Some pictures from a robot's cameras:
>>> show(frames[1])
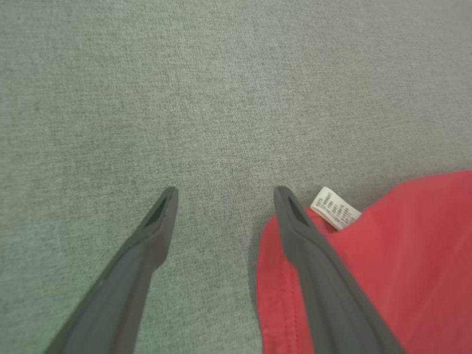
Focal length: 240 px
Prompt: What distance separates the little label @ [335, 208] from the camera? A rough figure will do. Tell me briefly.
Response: 6 inches.

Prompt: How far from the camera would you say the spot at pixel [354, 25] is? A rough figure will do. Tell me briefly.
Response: Roughly 8 inches.

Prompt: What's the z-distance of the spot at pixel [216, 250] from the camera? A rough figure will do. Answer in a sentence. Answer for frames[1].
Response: The depth is 5 inches.

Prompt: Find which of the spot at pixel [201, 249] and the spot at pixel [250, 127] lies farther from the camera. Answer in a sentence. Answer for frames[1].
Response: The spot at pixel [250, 127] is the farther one.

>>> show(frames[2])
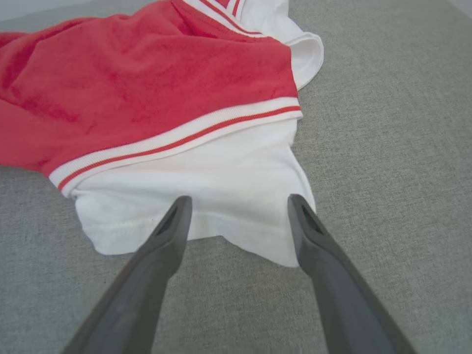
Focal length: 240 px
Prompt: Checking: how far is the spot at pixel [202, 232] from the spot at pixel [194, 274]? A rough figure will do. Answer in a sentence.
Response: My estimate is 1 inch.

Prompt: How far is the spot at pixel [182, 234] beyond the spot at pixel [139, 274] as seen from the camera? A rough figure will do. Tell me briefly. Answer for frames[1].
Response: Just about 2 inches.

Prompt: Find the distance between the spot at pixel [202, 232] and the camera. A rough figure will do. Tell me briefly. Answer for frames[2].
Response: 5 inches or so.

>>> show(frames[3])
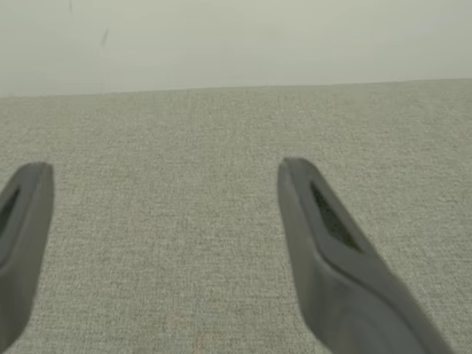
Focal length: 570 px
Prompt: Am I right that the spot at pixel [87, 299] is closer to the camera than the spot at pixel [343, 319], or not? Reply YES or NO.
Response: NO

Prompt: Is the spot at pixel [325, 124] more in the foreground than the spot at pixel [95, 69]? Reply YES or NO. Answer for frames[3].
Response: YES

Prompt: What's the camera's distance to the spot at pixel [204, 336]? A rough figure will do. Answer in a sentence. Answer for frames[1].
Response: The camera is 4 inches from the spot at pixel [204, 336].

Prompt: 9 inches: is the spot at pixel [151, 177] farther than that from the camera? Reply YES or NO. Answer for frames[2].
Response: NO

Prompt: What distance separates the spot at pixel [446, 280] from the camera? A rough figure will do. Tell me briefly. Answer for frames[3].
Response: Estimated at 10 inches.

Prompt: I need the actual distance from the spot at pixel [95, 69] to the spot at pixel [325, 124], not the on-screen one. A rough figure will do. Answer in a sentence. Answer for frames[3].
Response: I'd say 13 inches.

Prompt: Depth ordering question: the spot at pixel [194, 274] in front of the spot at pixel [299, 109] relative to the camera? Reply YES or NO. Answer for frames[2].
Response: YES

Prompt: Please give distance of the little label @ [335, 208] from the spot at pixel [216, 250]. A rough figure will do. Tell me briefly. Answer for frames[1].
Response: About 3 inches apart.

